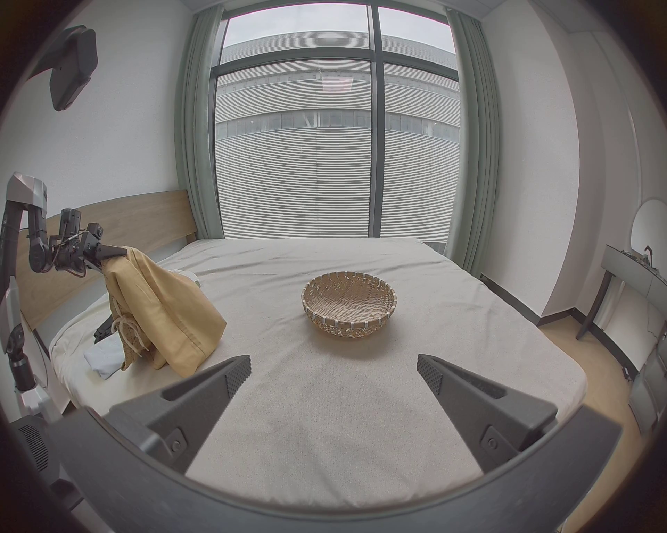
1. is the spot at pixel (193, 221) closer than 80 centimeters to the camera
no
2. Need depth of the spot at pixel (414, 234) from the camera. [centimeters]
around 148.5 centimeters
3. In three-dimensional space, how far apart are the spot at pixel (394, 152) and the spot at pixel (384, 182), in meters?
around 0.262 meters
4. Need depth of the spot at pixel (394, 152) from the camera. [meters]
around 1.229 meters
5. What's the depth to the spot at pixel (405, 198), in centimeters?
around 137.1 centimeters
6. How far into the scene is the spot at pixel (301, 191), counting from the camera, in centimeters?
around 143.7 centimeters
